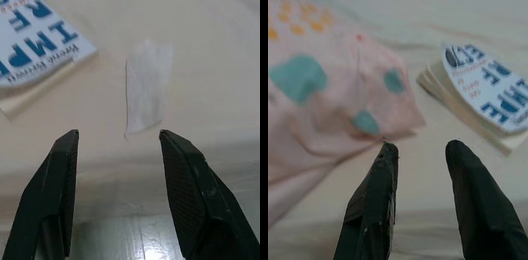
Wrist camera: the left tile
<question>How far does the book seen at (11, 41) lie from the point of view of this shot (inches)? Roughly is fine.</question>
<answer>13 in.</answer>
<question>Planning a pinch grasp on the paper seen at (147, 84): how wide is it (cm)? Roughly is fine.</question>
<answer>5 cm.</answer>
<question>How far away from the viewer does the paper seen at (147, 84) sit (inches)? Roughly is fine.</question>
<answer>12 in.</answer>
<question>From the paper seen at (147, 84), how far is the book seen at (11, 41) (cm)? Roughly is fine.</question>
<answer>18 cm.</answer>
